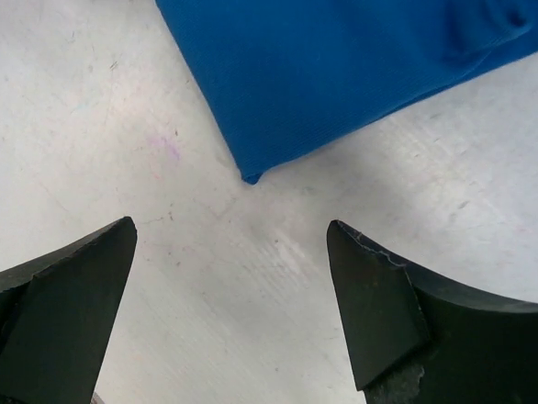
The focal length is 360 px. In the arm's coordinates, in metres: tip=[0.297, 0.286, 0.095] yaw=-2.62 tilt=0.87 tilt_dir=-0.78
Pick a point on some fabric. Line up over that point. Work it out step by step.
Fabric: pixel (303, 52)
Spot straight below the gripper: (273, 209)
Offset right in the image ≈ 0.021 m
Offset up in the image ≈ 0.086 m
Image right, in the arm's axes = (cos(yaw), sin(yaw)) = (cos(-2.62), sin(-2.62)) = (-0.867, -0.498)
Image up, in the arm's axes = (-sin(yaw), cos(yaw)) = (0.498, -0.867)
Move = offset right × image right + offset up × image up = 0.021 × (-0.867, -0.498) + 0.086 × (0.498, -0.867) = (0.025, -0.085) m
New position = tip + move = (0.297, 0.286) + (0.025, -0.085) = (0.322, 0.201) m
Length of the move = √(0.025² + (-0.085)²) = 0.089 m
Lined up to begin with (within 0.02 m)? 0.089 ≥ 0.02, so no
